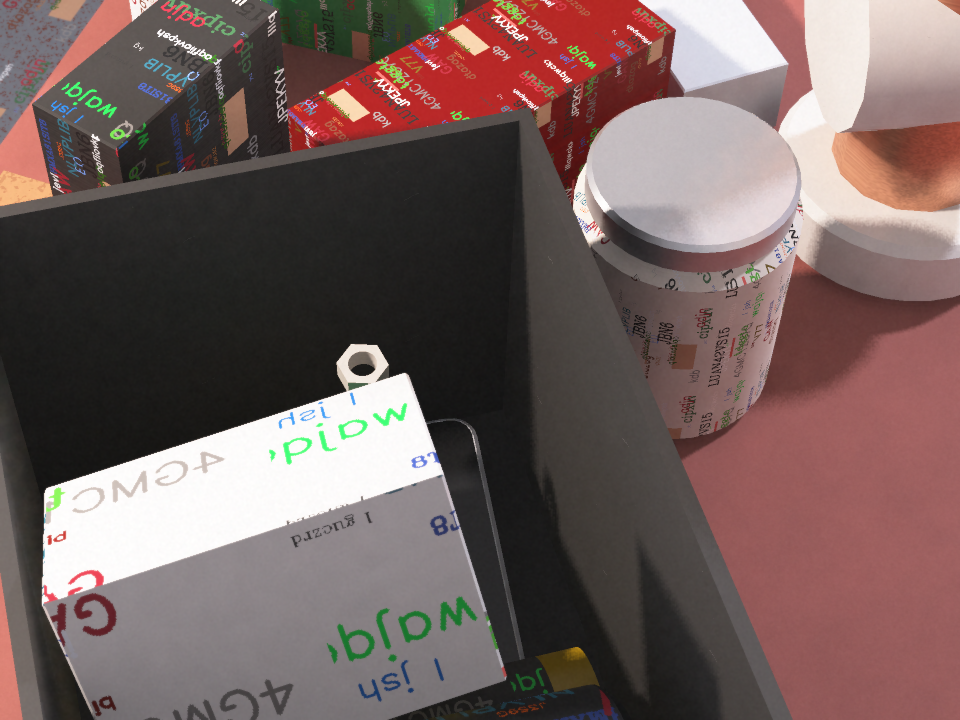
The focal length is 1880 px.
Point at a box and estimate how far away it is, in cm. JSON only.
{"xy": [271, 572], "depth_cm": 51.3}
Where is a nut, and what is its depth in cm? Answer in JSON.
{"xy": [361, 357], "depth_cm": 67.1}
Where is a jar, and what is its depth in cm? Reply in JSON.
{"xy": [694, 249], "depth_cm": 68.3}
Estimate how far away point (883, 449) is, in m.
0.775
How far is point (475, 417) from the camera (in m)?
0.776
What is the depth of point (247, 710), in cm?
53.2
